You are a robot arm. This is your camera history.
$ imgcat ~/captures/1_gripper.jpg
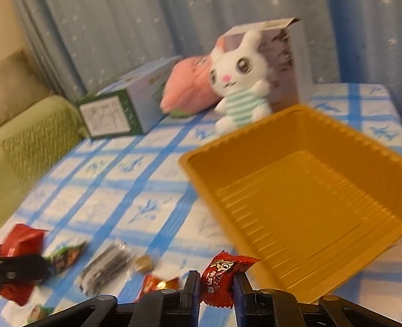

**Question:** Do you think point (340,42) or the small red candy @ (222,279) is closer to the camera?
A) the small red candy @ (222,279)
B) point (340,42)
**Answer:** A

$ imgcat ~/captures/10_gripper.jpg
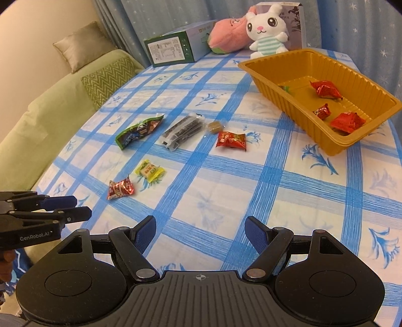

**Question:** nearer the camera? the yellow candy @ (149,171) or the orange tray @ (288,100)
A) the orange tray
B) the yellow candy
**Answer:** A

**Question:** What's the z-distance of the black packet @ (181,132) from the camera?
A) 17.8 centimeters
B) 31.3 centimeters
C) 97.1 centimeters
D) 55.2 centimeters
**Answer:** B

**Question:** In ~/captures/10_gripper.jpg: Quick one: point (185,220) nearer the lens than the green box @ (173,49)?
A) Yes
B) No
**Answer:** A

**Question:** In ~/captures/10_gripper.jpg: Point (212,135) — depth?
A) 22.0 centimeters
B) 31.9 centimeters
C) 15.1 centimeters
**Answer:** B

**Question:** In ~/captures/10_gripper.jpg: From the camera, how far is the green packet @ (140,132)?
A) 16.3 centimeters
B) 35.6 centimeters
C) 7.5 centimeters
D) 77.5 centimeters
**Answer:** B

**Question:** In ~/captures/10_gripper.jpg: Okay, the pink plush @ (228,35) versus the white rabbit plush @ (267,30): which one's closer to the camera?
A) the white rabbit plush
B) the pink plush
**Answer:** A

